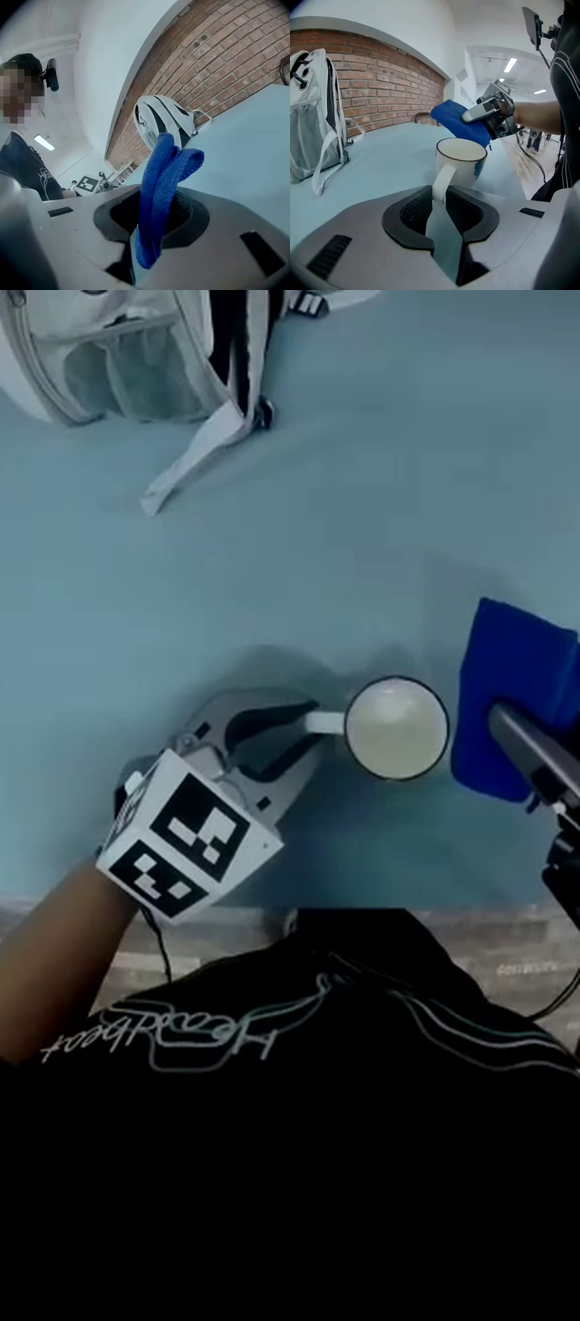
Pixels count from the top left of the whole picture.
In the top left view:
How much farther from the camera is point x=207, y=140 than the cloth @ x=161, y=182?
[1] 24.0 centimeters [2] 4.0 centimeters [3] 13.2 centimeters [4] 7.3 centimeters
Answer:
1
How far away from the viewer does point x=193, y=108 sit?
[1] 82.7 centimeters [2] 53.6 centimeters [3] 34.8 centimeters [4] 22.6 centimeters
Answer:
2
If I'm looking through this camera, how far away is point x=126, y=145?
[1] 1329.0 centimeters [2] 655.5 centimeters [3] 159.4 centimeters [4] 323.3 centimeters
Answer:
3
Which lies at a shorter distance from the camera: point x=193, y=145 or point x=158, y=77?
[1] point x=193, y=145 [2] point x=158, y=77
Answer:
1
